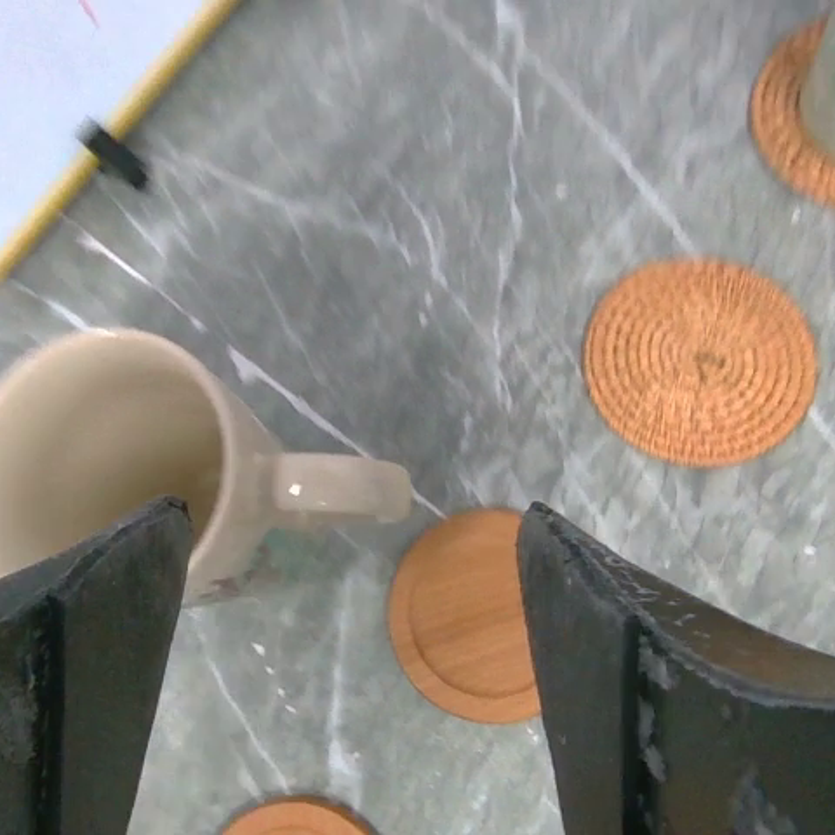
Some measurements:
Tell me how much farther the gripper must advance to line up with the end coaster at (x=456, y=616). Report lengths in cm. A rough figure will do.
around 6 centimetres
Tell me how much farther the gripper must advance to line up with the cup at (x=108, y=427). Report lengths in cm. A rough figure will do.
around 9 centimetres
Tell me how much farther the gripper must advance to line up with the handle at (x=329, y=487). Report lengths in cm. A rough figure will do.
around 5 centimetres
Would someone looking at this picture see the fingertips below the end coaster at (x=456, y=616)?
no
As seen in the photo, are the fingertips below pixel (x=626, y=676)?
no
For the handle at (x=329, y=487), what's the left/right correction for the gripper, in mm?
10 millimetres left
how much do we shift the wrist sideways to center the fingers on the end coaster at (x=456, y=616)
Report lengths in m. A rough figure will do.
0.04 metres right
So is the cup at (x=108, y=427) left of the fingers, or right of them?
left
